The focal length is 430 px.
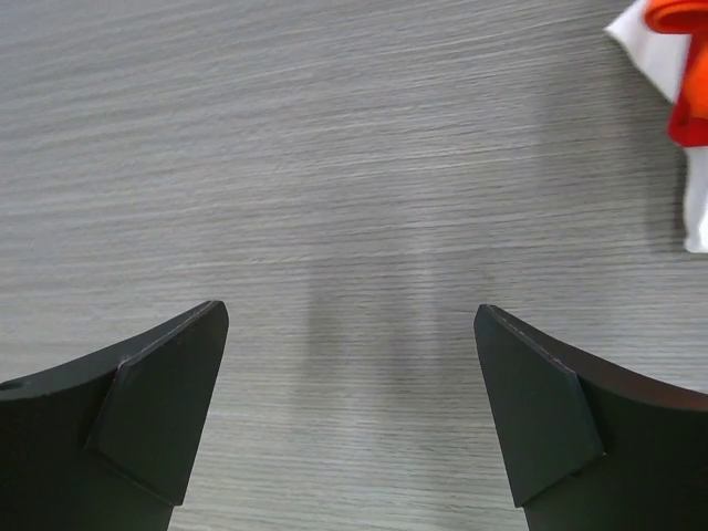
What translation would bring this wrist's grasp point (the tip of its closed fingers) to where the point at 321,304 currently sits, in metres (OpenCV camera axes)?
(-0.015, 0.003, 0.080)

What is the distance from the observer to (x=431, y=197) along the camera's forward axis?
8.87 inches

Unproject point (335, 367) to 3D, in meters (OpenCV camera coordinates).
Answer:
(-0.010, 0.052, 0.221)

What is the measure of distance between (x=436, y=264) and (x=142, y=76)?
0.783ft

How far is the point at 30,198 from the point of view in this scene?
0.976 feet

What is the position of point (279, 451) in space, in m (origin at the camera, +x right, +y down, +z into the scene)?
(-0.039, 0.095, 0.220)

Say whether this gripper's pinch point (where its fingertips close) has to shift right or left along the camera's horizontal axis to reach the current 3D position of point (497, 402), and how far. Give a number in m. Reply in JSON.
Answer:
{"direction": "right", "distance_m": 0.045}

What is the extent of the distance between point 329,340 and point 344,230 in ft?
0.193

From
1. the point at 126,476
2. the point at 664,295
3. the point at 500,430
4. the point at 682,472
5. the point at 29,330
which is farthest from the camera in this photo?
the point at 29,330

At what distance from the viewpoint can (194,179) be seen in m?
0.266

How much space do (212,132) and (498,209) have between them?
178 millimetres

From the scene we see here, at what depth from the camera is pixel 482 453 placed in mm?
196

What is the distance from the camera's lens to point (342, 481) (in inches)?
8.23

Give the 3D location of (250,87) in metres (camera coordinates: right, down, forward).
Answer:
(-0.065, -0.110, 0.268)

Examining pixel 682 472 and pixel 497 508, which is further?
pixel 497 508

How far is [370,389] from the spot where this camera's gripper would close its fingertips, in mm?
79

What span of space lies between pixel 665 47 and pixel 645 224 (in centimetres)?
8.6

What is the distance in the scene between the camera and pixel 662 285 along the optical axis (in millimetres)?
191

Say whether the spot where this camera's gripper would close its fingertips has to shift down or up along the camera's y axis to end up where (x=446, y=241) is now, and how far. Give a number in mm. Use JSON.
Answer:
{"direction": "up", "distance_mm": 30}

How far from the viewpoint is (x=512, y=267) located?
0.209 metres

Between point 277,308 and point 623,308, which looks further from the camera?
point 277,308

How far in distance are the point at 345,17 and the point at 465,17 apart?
0.234 ft

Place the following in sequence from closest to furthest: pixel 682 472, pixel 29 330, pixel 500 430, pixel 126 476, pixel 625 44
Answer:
1. pixel 682 472
2. pixel 126 476
3. pixel 500 430
4. pixel 625 44
5. pixel 29 330

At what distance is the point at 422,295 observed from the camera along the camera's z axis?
21.7cm

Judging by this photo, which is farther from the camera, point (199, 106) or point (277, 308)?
point (199, 106)

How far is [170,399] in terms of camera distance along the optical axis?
0.109 metres

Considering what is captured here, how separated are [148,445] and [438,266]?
0.155 metres
